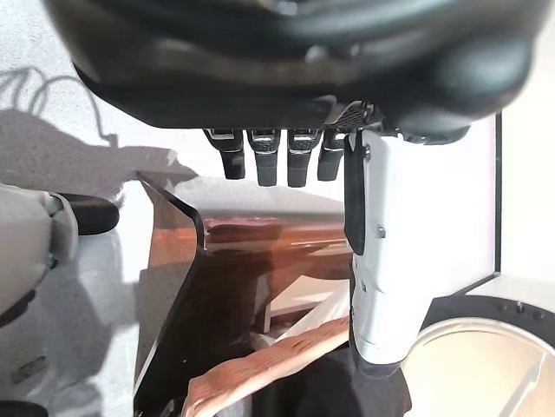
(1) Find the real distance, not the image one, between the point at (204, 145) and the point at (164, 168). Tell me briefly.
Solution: The real-world distance between the point at (204, 145) and the point at (164, 168) is approximately 8.6 cm.
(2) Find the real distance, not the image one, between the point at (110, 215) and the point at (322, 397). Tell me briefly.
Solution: The real-world distance between the point at (110, 215) and the point at (322, 397) is approximately 41.3 cm.
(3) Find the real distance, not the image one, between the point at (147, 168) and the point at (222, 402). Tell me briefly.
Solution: The real-world distance between the point at (147, 168) and the point at (222, 402) is approximately 42.1 cm.
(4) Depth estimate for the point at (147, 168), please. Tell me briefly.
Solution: In camera coordinates, the point at (147, 168) has a depth of 48.9 cm.
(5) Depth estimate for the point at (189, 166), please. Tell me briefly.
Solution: The point at (189, 166) has a depth from the camera of 52.6 cm.
